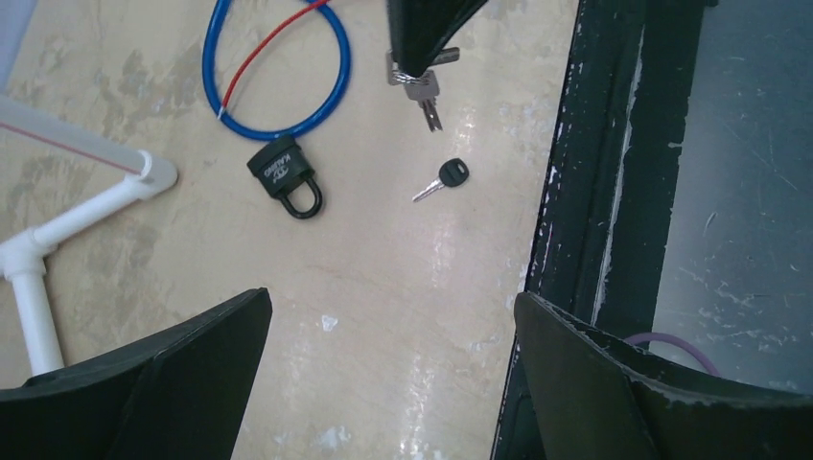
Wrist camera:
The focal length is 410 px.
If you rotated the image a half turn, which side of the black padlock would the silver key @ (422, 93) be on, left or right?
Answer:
left
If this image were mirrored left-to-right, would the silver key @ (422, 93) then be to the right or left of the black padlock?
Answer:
left
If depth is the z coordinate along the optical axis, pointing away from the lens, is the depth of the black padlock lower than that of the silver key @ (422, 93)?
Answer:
no
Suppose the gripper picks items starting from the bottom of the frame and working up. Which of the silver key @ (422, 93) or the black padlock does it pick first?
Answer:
the black padlock
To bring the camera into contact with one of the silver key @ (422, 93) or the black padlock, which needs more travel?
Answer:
the black padlock
